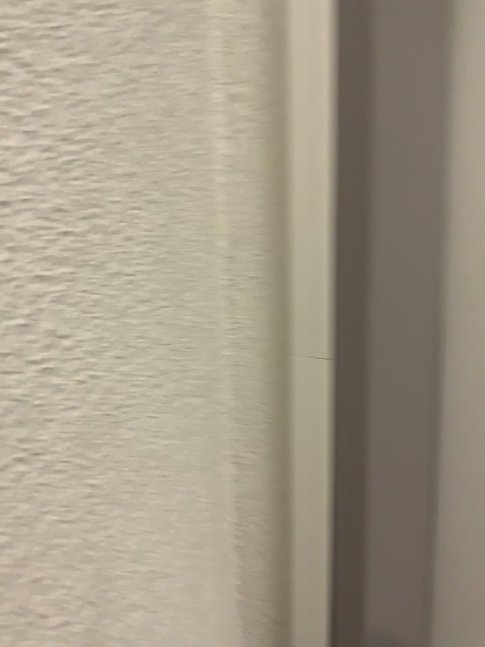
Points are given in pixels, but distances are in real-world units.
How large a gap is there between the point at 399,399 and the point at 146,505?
0.24 meters

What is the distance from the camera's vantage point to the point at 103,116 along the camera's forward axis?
27cm

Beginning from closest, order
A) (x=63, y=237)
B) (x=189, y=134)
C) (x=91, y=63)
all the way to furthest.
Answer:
1. (x=63, y=237)
2. (x=91, y=63)
3. (x=189, y=134)

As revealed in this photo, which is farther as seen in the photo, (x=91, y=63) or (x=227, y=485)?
(x=227, y=485)

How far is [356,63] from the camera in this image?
1.24 ft

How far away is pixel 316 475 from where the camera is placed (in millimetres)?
436

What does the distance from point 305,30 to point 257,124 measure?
3.3 inches

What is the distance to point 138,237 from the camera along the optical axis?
1.03 feet

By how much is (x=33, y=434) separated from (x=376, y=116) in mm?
326

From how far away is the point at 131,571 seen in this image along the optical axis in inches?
11.5

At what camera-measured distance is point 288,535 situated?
0.49 meters

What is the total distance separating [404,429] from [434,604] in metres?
0.22

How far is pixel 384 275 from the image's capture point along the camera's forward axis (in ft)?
1.56

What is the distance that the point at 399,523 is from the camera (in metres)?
0.52

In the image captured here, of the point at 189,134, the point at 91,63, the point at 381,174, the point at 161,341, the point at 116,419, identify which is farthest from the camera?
the point at 381,174

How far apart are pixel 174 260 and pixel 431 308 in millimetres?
250

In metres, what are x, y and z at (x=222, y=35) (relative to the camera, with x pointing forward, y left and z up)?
(0.41, 0.01, 0.22)

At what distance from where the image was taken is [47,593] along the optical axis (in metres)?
0.22

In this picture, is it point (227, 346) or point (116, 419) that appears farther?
point (227, 346)

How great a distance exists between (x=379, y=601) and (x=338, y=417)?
244 mm

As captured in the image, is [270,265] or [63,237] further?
[270,265]

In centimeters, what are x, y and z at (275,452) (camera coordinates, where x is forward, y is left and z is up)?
(48, -3, -12)

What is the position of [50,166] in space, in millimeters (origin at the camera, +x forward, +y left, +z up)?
(233, 82, 64)
